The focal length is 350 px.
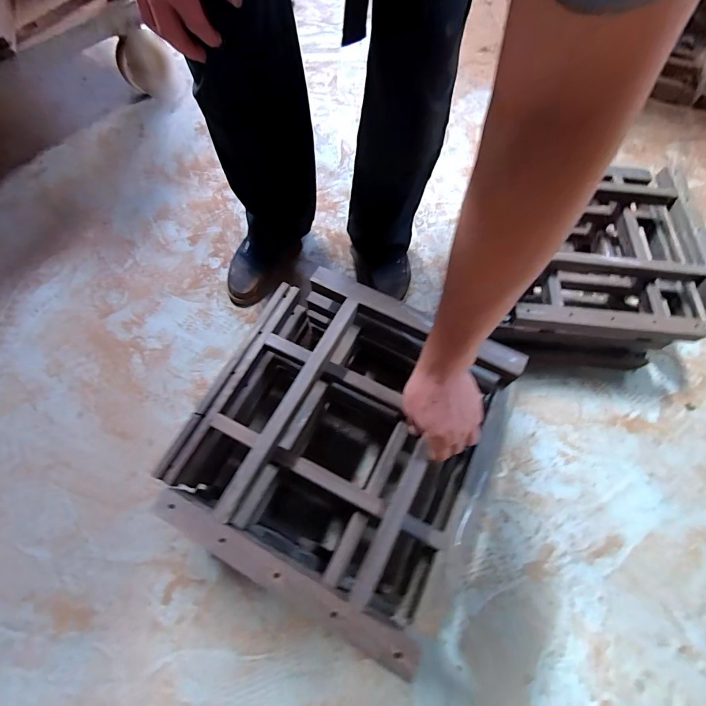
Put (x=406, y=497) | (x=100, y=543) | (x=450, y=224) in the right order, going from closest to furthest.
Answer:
(x=406, y=497)
(x=100, y=543)
(x=450, y=224)

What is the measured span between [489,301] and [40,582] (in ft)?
2.488

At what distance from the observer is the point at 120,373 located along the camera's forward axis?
2.241 ft

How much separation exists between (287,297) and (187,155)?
2.052 ft

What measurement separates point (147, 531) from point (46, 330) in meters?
0.461

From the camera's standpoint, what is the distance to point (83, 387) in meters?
0.672

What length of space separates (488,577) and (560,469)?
0.746 ft

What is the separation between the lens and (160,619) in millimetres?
540

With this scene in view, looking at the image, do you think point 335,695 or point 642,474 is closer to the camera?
point 335,695

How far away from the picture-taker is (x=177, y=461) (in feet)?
1.508

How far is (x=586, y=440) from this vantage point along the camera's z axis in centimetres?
66.3

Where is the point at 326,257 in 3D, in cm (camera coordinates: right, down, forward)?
(-6.1, -21.8, 80.1)

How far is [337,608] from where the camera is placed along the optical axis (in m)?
0.365

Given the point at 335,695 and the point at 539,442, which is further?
the point at 539,442

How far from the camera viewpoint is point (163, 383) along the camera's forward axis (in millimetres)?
670

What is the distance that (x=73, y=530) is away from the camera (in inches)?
22.70

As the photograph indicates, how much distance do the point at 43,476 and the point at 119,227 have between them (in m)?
0.544

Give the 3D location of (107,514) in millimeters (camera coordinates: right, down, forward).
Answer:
(-404, 267, 582)

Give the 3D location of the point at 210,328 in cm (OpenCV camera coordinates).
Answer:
(-29.0, -4.9, 71.7)

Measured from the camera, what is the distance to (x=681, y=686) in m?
0.537

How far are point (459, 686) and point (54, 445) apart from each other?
0.775 m

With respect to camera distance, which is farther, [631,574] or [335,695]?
[631,574]

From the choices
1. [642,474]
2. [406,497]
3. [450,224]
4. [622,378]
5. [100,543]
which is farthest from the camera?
[450,224]
